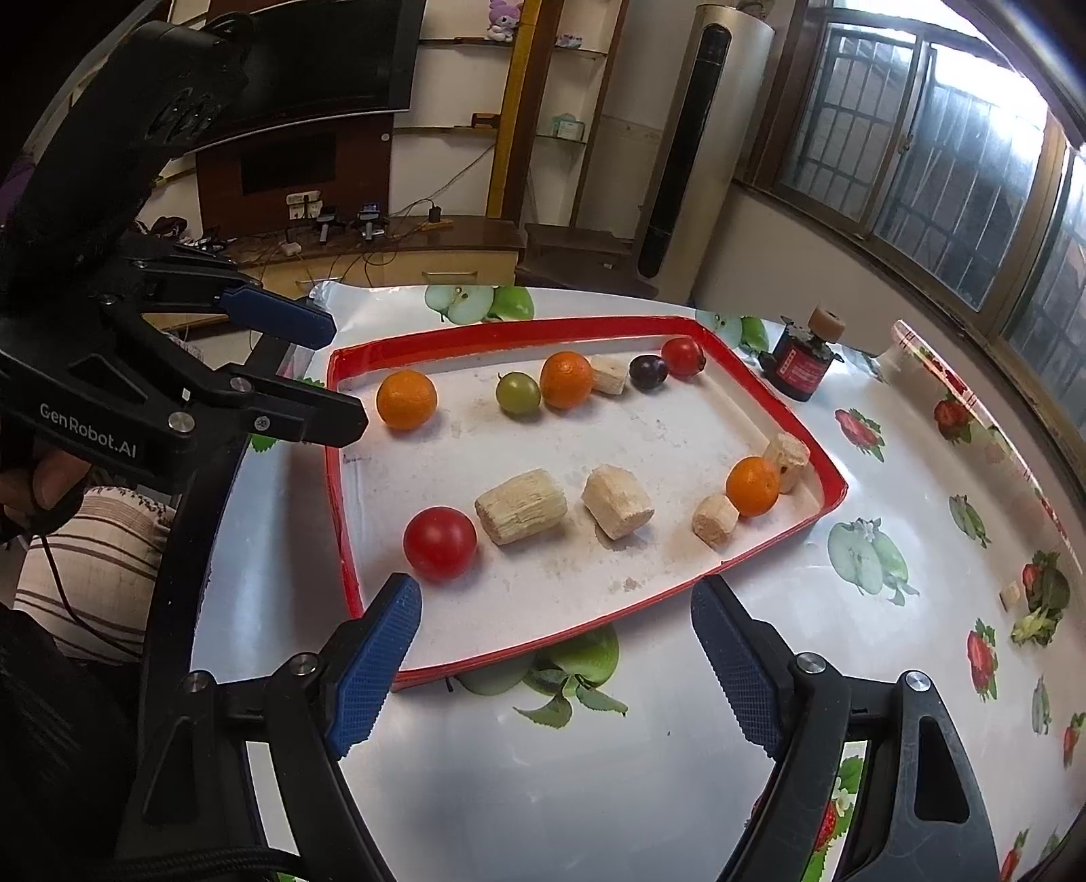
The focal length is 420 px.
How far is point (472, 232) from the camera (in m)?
1.655
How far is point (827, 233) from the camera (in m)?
1.188
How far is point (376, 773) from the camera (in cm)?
11.9
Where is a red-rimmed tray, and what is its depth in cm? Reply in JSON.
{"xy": [544, 589], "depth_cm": 18.8}
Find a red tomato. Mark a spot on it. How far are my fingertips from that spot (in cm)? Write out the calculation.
Where the fingertips would meet: at (557, 582), depth ≈ 12.9 cm
Red tomato: at (439, 537), depth ≈ 16.6 cm
Ahead = object depth - fingertip depth = 16.6 - 12.9 = 3.7 cm
Right of the fingertips ≈ -4.8 cm
Down from the fingertips ≈ -0.8 cm
Straight-line distance = √(ahead² + right² + down²) = √(3.7² + (-4.8)² + (-0.8)²) = 6.1 cm
